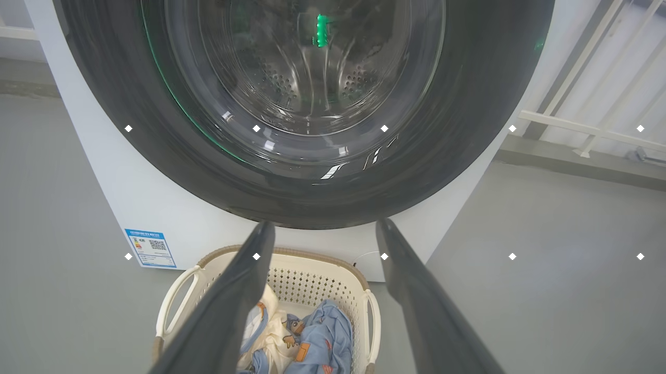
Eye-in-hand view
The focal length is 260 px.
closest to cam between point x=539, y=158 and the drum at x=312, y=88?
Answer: the drum at x=312, y=88
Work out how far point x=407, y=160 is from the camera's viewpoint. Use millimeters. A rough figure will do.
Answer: 345 mm
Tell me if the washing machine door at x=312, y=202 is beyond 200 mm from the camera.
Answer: yes
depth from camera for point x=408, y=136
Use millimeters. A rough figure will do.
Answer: 342 mm
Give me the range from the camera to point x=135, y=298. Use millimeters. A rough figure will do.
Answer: 469 mm
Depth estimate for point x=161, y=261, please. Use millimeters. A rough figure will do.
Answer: 485 mm
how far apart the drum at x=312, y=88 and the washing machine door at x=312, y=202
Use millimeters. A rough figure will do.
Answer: 160 mm
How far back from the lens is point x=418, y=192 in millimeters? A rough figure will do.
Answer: 357 mm
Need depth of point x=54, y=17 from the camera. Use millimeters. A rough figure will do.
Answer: 250 mm
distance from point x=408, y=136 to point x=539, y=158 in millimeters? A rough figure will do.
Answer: 1271 mm
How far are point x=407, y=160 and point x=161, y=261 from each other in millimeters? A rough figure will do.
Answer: 485 mm
